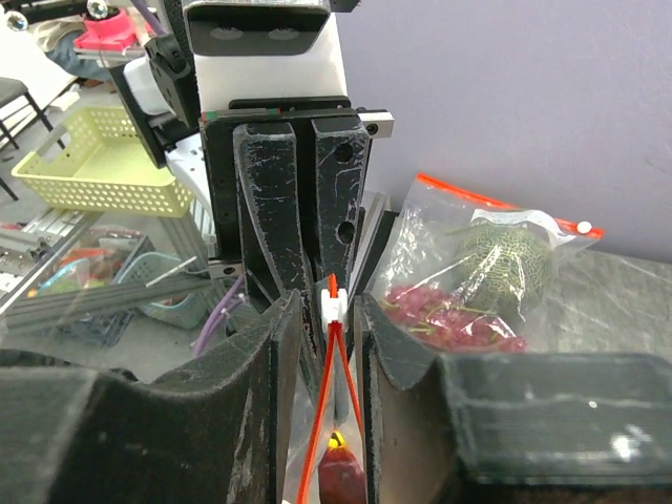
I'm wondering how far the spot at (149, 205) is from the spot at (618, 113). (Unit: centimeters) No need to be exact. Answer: Estimated: 68 centimeters.
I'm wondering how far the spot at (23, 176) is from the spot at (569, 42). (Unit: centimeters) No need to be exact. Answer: Estimated: 82 centimeters.
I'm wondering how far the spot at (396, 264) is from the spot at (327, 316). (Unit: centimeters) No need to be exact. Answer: Estimated: 42 centimeters.
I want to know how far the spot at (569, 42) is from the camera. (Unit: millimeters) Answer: It's 454 millimeters away.
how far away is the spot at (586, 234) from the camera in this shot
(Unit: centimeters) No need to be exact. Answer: Somewhere near 52 centimeters.
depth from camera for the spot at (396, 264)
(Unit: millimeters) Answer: It's about 563 millimeters away.
